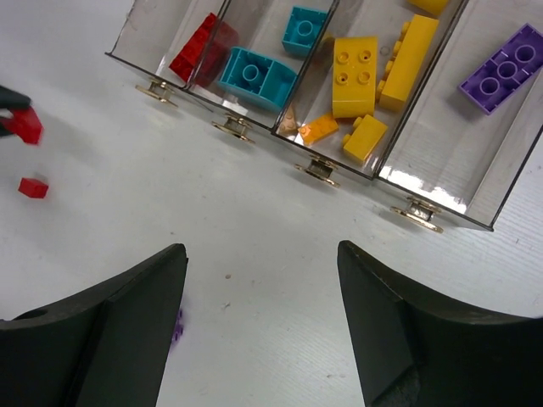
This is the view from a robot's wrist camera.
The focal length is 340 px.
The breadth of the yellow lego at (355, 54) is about 3.0 cm.
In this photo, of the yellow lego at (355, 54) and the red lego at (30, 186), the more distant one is the red lego.
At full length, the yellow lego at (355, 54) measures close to 5.8 cm.
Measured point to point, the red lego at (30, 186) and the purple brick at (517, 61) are 45.5 cm apart.
